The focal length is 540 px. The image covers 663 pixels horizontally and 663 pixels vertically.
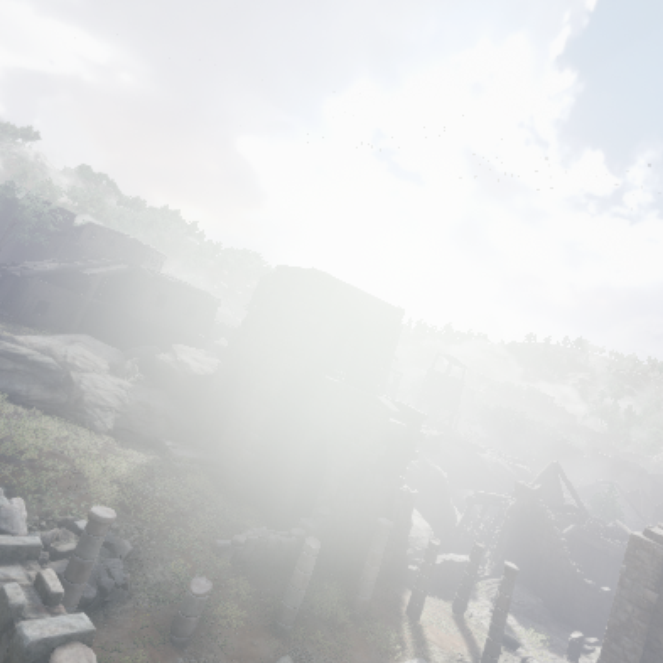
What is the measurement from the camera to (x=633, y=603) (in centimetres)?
1953

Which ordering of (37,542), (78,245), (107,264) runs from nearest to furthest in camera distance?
1. (37,542)
2. (107,264)
3. (78,245)

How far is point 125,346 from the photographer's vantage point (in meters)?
38.8

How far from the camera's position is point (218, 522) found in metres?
22.2

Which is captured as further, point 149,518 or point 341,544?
point 341,544

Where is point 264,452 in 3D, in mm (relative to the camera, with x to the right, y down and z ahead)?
(-2800, 5265, 26132)

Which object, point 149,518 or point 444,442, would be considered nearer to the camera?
point 149,518

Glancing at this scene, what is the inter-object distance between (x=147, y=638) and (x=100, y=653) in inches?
49.7

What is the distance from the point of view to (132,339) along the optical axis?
39.8 metres

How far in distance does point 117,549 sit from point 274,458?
9.09 m

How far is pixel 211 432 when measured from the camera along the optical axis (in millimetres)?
29740

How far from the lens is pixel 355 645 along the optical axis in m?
19.5

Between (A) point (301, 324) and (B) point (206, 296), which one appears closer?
(A) point (301, 324)

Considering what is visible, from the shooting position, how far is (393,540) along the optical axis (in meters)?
24.5

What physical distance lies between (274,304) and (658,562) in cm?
1970

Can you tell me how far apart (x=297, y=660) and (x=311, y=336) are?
1273 cm

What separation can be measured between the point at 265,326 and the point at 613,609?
744 inches

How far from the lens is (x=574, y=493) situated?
140ft

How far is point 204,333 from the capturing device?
43.5 metres

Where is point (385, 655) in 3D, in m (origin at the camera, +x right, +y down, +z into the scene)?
(2.01, 10.61, 19.81)

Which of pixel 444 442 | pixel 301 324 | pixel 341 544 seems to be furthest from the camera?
pixel 444 442

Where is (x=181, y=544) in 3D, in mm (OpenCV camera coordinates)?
(-4683, 6746, 19848)

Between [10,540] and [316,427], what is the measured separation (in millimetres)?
15648
